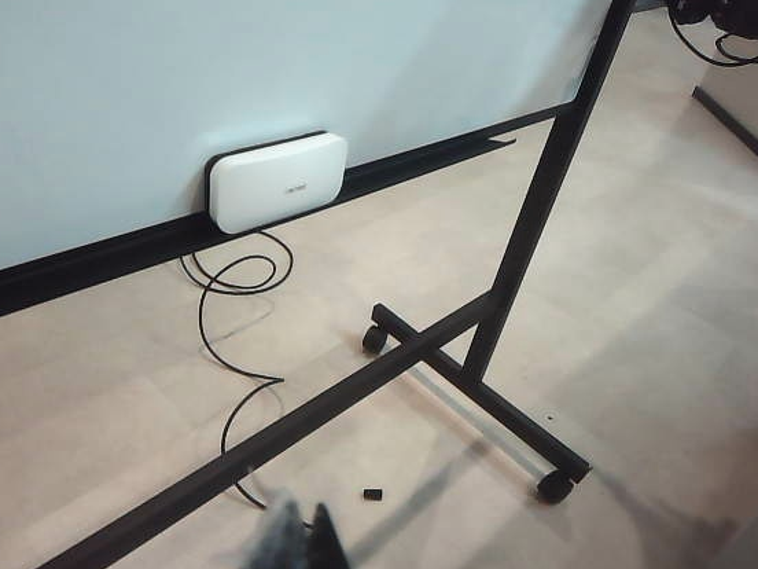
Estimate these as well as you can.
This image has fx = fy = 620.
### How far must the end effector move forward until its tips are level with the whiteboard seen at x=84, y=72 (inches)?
Approx. 12.3 inches.

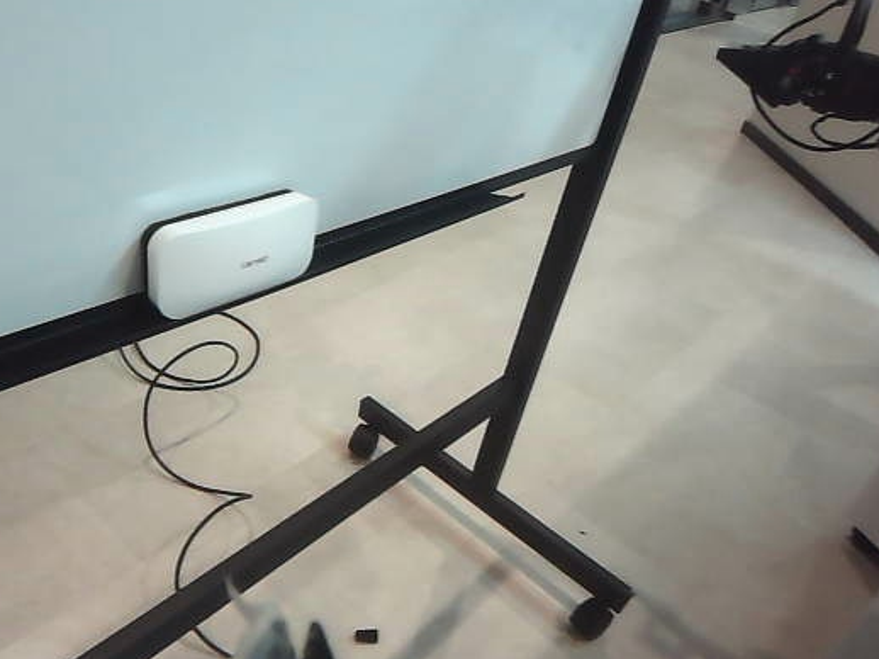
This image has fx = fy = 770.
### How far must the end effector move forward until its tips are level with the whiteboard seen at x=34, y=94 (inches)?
Approx. 12.6 inches.

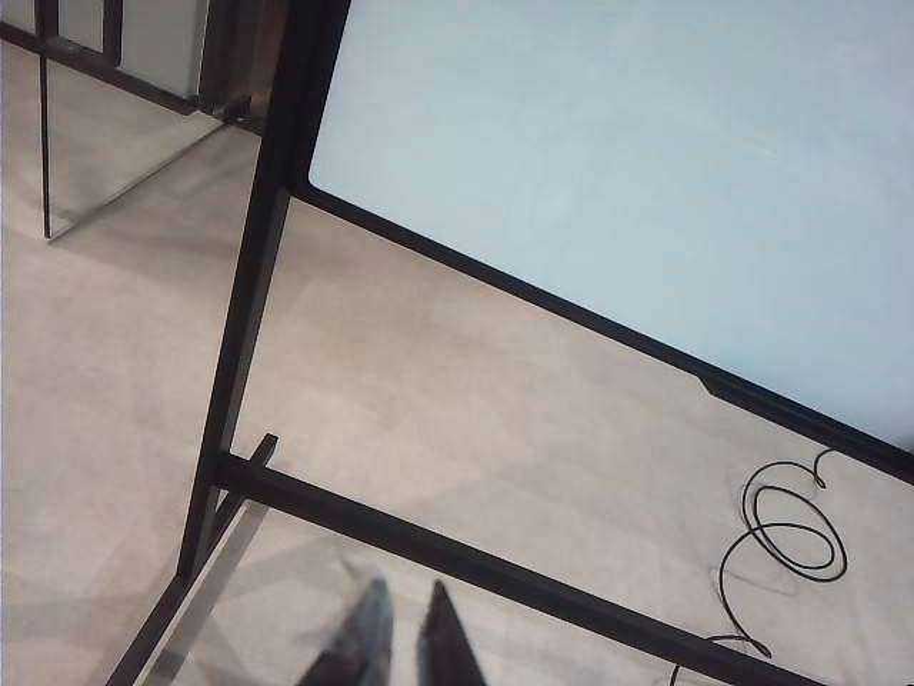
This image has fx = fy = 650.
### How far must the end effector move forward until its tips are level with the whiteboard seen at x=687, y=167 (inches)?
Approx. 16.3 inches.

